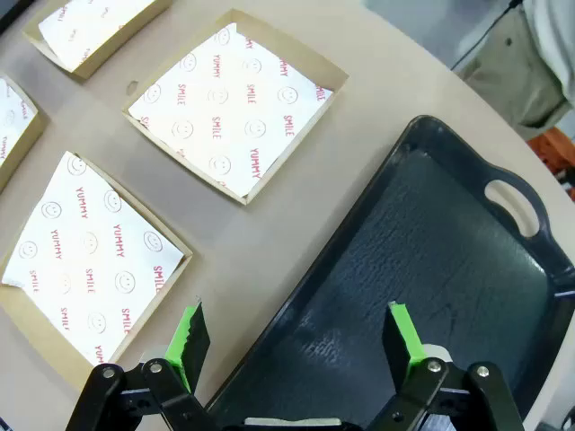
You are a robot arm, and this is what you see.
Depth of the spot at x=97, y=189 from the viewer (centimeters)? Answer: 22.3 cm.
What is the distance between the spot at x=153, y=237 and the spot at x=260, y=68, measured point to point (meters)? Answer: 0.174 m.
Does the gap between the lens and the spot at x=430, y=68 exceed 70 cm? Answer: Nope.
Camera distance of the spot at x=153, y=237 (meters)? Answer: 0.234 m.
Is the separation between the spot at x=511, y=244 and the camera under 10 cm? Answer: Nope.
